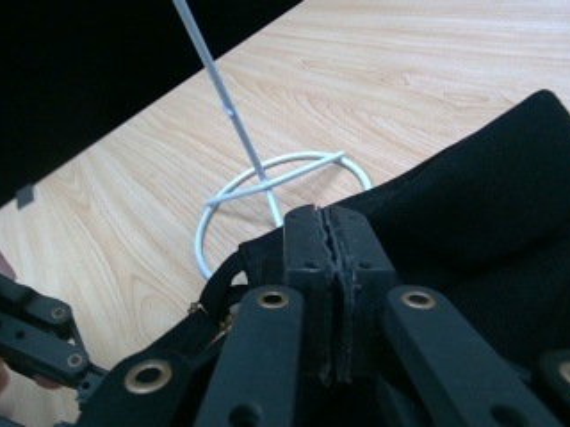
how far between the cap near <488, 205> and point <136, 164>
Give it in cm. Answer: 37.1cm
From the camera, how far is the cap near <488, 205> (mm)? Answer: 143mm
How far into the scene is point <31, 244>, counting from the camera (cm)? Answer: 38.7cm
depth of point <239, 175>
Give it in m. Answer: 0.331m
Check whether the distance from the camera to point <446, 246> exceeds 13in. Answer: no
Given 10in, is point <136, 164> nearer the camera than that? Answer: no
